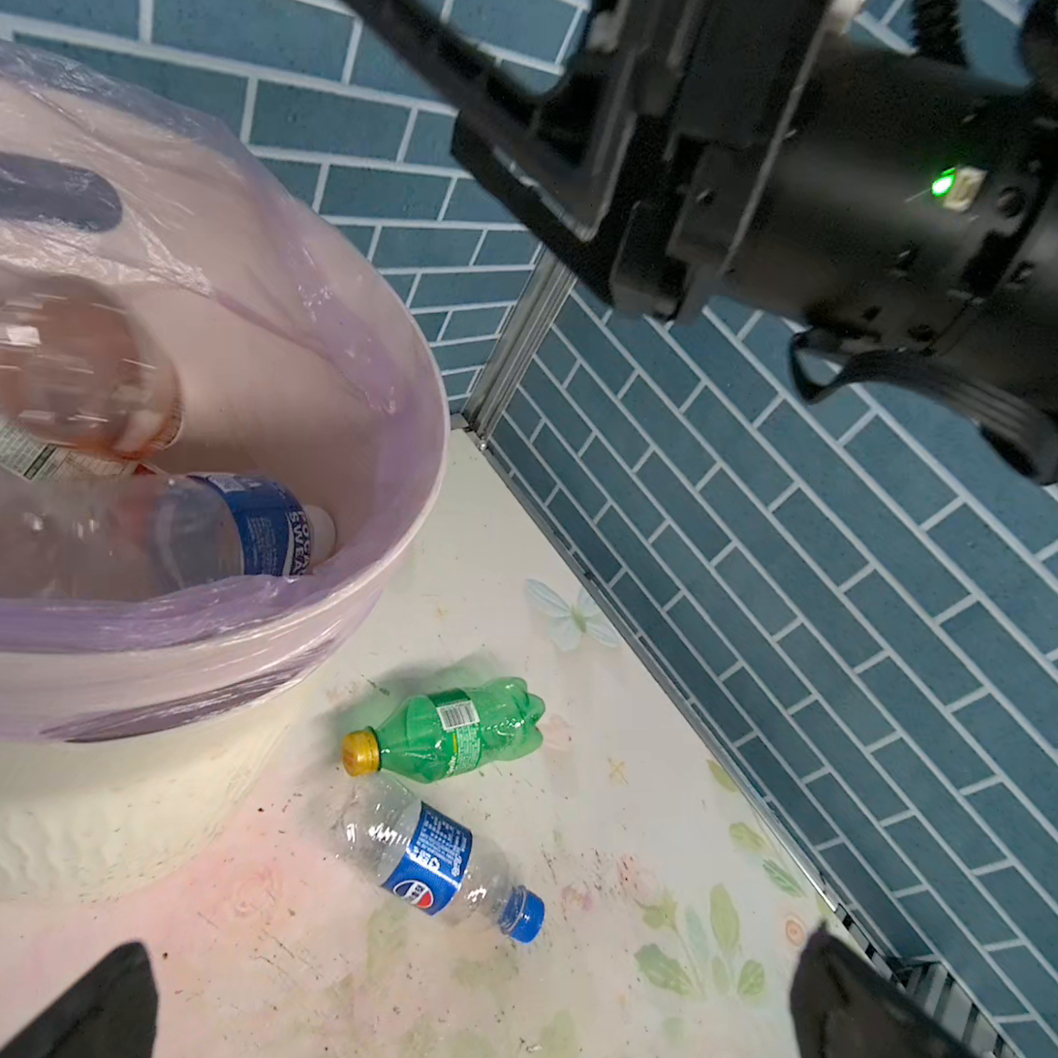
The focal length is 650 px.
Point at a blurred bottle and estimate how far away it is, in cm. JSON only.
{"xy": [72, 368], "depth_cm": 32.3}
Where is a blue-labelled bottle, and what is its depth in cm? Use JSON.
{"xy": [232, 533], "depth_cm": 28.5}
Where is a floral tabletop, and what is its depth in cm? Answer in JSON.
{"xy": [270, 1012], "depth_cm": 39.1}
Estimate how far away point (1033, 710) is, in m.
0.52
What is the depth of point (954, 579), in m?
0.54
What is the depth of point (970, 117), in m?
0.12
